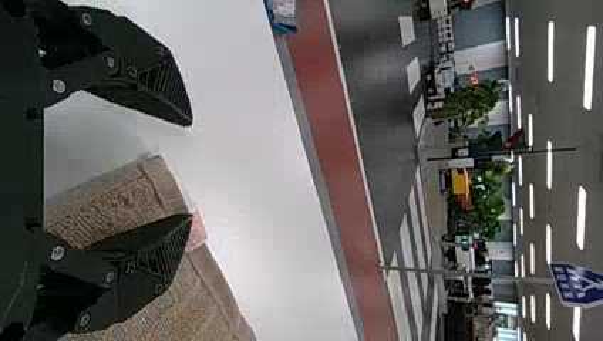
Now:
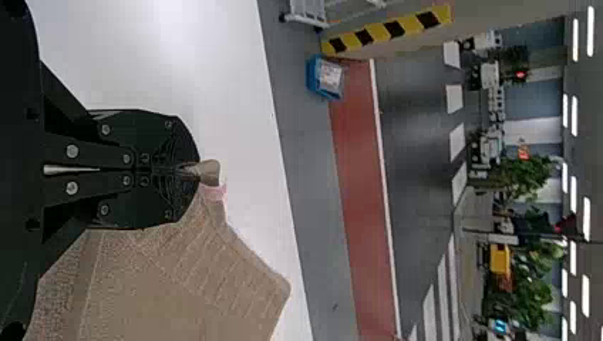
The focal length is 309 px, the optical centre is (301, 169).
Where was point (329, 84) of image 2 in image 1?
[284, 16]
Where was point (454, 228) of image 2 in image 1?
[418, 159]
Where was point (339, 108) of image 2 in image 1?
[297, 42]
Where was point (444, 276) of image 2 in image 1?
[414, 205]
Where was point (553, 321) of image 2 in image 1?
[507, 228]
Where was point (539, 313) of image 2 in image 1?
[496, 223]
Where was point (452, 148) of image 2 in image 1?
[410, 82]
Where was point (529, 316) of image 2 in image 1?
[488, 227]
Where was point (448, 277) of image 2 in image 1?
[418, 205]
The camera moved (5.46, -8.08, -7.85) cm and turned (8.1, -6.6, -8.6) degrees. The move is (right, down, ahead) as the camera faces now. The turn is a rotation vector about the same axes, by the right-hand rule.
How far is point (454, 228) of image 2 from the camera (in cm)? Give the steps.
In image 1: (418, 159)
Lens distortion: small
With the camera's turn undone = (418, 159) rotated by (-8.1, 6.6, 8.6) degrees = (459, 225)
Disparity in x = 459 - 454 = 5 px, too small to triangulate
Estimated depth: about 606.9 cm
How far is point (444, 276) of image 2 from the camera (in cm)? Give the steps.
In image 1: (414, 205)
Lens distortion: small
With the camera's turn undone = (414, 205) rotated by (-8.1, 6.6, 8.6) degrees = (450, 274)
Disparity in x = 450 - 444 = 6 px, too small to triangulate
Estimated depth: about 521.7 cm
